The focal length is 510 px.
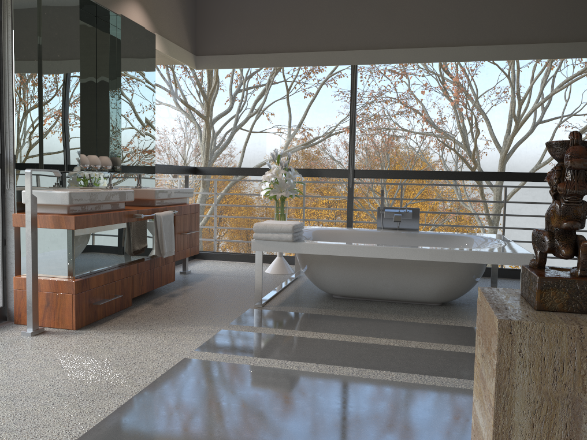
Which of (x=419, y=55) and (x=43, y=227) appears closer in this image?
(x=43, y=227)

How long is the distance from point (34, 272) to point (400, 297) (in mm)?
2562

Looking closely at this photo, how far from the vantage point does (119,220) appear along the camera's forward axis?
3.58 meters

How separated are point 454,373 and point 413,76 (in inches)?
211

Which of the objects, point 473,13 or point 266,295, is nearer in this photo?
point 266,295

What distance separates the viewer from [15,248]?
10.8 ft

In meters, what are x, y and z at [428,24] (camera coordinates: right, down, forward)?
(1.38, -1.99, 5.20)

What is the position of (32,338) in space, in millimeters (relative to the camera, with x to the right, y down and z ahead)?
(-1521, 692, 2997)

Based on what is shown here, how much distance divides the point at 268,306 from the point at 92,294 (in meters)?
1.26

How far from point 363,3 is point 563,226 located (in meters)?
4.84

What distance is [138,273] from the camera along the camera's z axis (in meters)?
3.87

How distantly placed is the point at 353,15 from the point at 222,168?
2.19 meters

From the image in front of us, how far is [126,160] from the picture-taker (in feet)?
14.6

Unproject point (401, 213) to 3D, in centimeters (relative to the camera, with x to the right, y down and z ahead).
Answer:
(102, -6, 483)

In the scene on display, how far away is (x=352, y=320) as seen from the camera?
11.6ft

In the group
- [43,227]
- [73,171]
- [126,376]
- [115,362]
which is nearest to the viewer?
[126,376]

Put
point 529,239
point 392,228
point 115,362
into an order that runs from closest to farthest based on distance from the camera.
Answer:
1. point 115,362
2. point 392,228
3. point 529,239

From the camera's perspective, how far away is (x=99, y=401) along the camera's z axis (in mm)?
2191

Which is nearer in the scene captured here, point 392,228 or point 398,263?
point 398,263

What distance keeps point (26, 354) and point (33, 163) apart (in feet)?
4.32

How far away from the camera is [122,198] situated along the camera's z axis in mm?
3715

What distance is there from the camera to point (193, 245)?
4814mm

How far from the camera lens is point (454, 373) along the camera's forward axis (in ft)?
8.49
